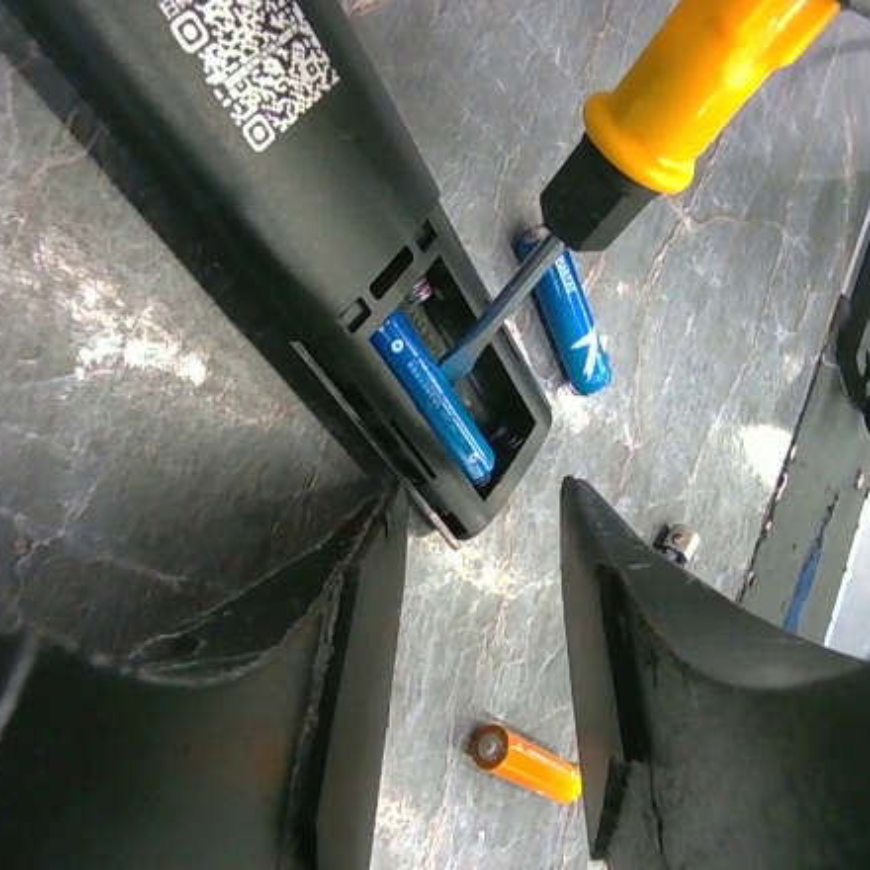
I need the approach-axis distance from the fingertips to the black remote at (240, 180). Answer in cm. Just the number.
0.7

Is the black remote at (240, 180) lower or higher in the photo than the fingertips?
Higher

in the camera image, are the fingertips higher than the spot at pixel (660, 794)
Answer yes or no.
Yes

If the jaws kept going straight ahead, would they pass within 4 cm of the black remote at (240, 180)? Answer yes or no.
No

